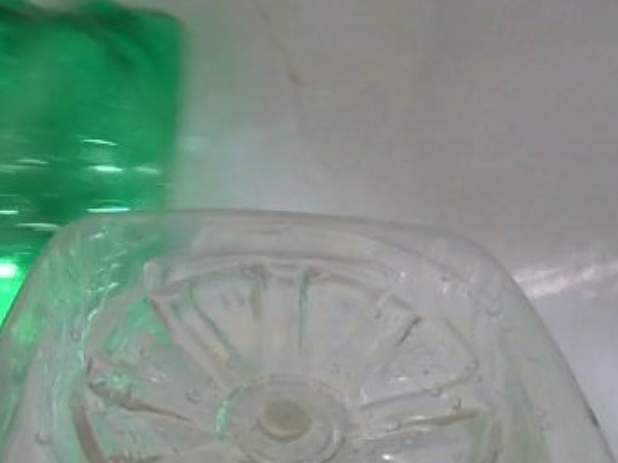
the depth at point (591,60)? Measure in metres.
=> 0.171
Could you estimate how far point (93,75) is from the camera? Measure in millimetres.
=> 137
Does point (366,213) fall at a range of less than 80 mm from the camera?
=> no
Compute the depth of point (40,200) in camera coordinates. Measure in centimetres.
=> 14.3
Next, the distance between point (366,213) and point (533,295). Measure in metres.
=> 0.049
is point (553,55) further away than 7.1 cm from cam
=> yes
